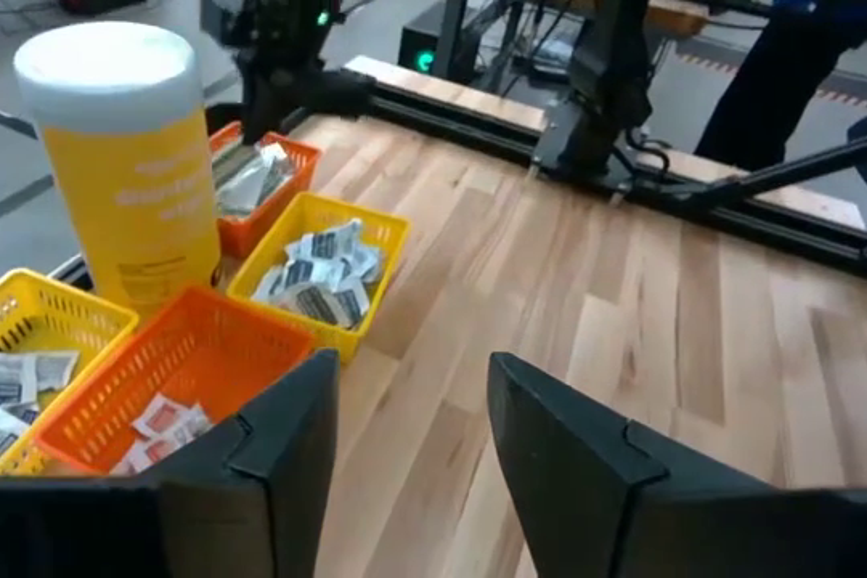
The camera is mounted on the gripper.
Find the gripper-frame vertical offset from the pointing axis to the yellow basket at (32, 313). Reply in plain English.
The TCP, moving up or down in the end effector's frame to center on the yellow basket at (32, 313), needs to go 100 millimetres down.
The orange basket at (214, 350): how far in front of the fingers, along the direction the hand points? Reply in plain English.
Around 287 millimetres forward.
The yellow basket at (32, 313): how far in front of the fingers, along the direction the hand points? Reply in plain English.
Around 284 millimetres forward.
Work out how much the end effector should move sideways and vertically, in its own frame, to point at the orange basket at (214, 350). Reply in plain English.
The in-plane displacement from the gripper axis to the orange basket at (214, 350) amounts to 138 millimetres to the left and 134 millimetres down.
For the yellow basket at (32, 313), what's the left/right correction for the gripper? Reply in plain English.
For the yellow basket at (32, 313): 279 millimetres to the left.
